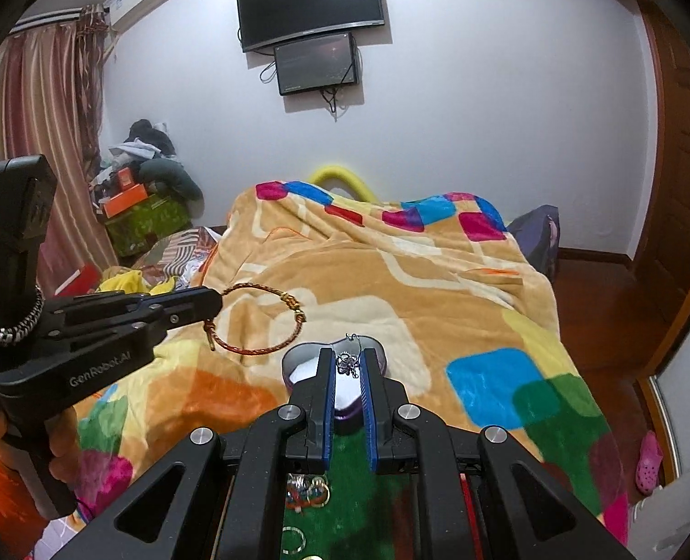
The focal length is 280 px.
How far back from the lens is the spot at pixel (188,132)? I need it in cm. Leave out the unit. 138.4
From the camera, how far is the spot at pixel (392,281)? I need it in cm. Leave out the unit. 38.7
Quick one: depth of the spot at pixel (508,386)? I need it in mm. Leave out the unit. 231
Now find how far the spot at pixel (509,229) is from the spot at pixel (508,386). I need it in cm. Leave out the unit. 134.9
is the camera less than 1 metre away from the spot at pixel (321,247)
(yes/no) yes
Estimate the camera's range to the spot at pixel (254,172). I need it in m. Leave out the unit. 1.498
